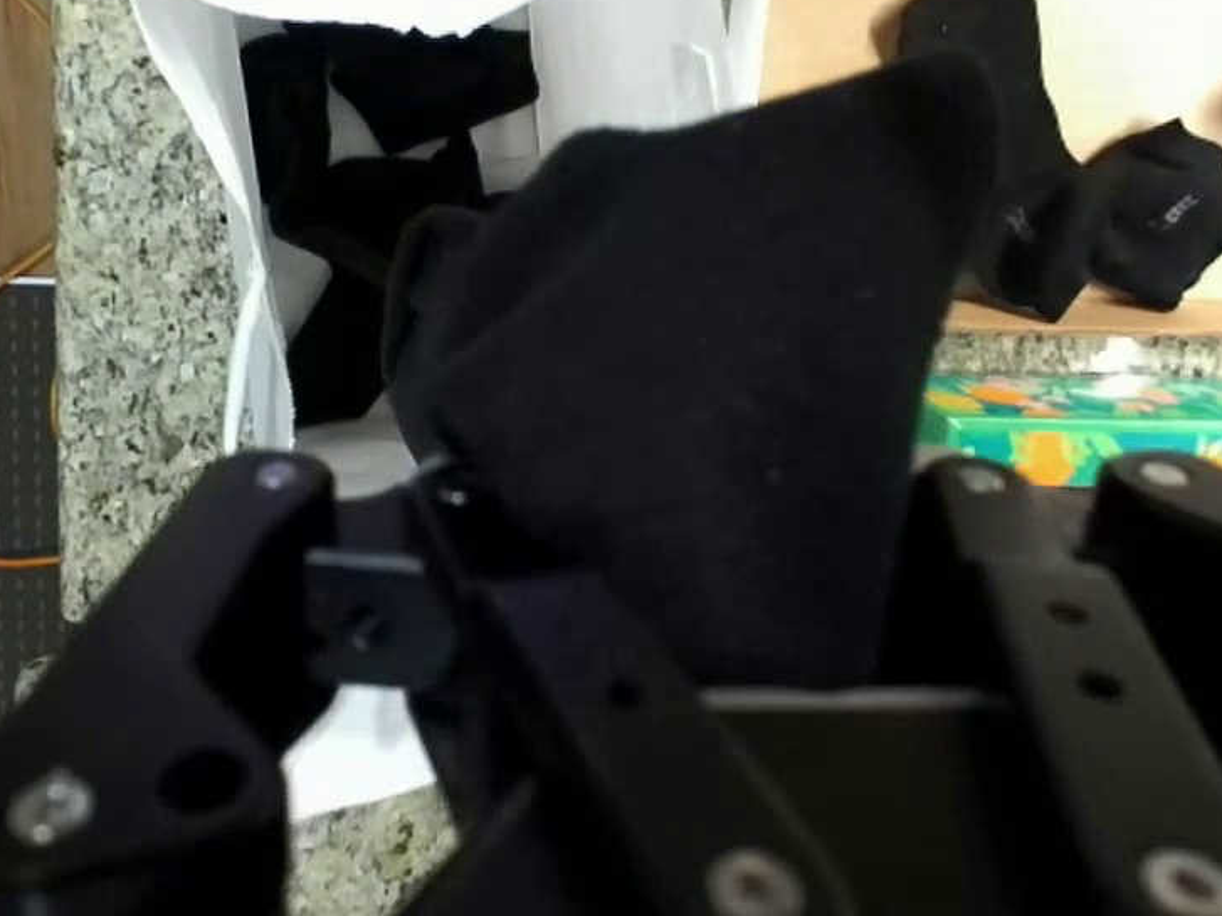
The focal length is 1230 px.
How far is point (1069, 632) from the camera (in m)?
0.095
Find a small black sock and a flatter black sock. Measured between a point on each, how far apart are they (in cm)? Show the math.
Small black sock: pixel (1179, 221), depth ≈ 66.5 cm
Flatter black sock: pixel (969, 14), depth ≈ 63.3 cm
Offset in the image plane ≈ 16.4 cm
Depth offset = 66.5 − 63.3 = 3.2 cm
Straight-line distance = √(offset in the image plane² + depth offset²) = √(16.4² + 3.2²) = 16.7 cm
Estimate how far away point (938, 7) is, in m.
0.632
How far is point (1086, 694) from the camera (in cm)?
8.8
